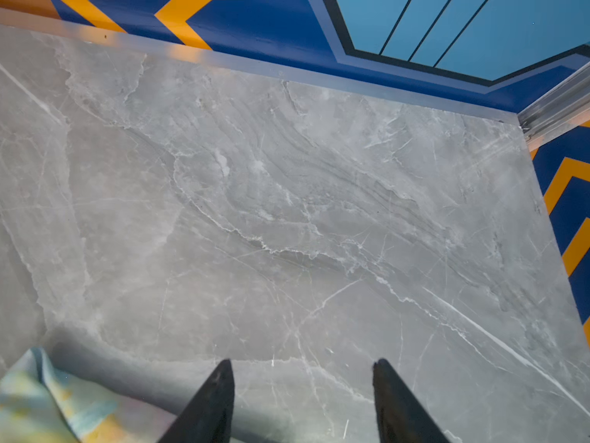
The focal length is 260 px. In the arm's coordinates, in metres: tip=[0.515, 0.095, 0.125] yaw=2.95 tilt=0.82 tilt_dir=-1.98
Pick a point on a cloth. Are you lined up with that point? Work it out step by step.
Cloth: pixel (46, 416)
Spot straight below the gripper: (269, 345)
Error right in the picture ≈ -0.125 m
Error up in the picture ≈ -0.029 m
Picture right, in the arm's axes = (cos(yaw), sin(yaw)) = (cos(2.95), sin(2.95)) = (-0.982, 0.190)
Picture up, in the arm's axes = (-sin(yaw), cos(yaw)) = (-0.190, -0.982)
Move = error right × picture right + error up × picture up = -0.125 × (-0.982, 0.190) + (-0.029) × (-0.190, -0.982) = (0.128, 0.005) m
New position = tip + move = (0.515, 0.095) + (0.128, 0.005) = (0.643, 0.100) m
Distance to move = √(0.128² + 0.005²) = 0.128 m
Lined up (within 0.02 m)? 0.128 ≥ 0.02, so no
